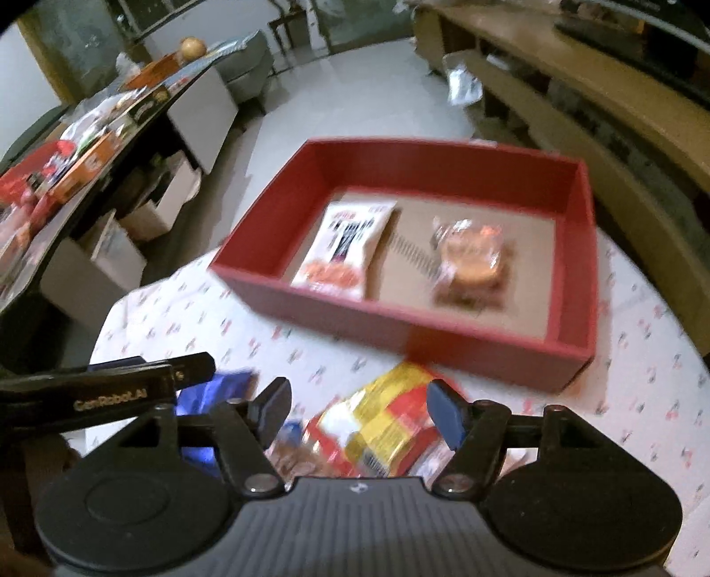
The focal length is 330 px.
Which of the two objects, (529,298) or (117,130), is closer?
(529,298)

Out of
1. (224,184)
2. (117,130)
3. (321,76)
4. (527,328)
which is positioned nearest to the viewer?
(527,328)

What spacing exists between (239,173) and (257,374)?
1029 millimetres

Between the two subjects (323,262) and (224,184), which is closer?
(323,262)

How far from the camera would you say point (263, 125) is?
129.7 cm

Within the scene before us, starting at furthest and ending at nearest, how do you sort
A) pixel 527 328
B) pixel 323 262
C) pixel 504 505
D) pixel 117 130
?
1. pixel 117 130
2. pixel 323 262
3. pixel 527 328
4. pixel 504 505

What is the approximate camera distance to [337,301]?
0.676 feet

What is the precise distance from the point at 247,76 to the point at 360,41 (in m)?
1.241

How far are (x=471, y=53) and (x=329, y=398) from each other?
72.2cm

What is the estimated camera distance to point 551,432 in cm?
6.9

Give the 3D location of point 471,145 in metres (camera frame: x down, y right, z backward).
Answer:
(-0.147, 0.101, -0.260)

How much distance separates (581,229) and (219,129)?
1251 millimetres

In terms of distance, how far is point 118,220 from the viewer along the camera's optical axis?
653 millimetres

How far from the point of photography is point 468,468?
0.061 m

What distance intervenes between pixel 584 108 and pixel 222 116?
1253 mm

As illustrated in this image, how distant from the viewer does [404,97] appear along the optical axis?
43.62 inches

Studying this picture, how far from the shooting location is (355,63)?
61.72 inches

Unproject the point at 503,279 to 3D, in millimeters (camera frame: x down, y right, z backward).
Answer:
(-24, 121, -258)

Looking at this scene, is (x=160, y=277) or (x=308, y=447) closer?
(x=308, y=447)

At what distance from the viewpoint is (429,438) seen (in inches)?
7.07

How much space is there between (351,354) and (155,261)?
0.673 metres

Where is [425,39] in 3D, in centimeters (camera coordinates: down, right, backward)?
(-105.5, 26.0, -95.8)

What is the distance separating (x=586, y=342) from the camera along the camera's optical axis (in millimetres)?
150
